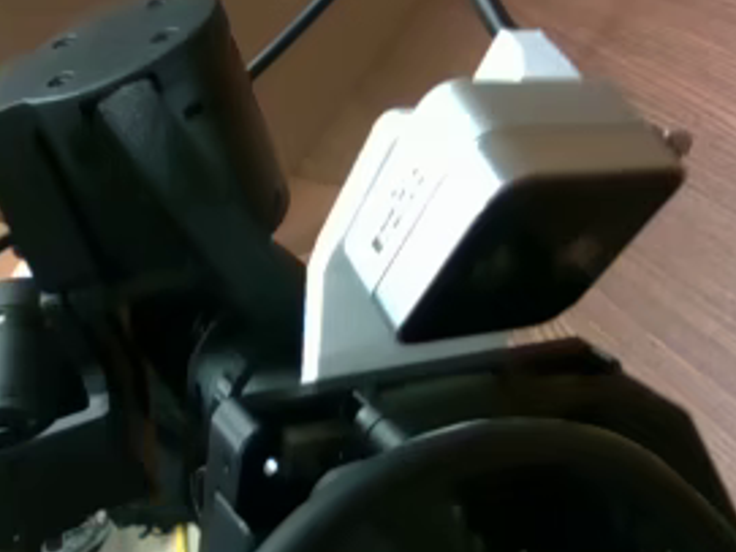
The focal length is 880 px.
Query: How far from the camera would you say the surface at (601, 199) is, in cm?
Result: 15.8 centimeters
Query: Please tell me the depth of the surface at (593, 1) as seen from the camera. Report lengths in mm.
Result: 633 millimeters
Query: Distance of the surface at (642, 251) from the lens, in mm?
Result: 500 millimeters
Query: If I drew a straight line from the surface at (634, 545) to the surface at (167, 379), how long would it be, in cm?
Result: 12.5 centimeters
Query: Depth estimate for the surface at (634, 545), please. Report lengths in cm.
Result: 17.9 centimeters
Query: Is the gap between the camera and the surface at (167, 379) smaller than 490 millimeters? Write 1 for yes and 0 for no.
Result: 1
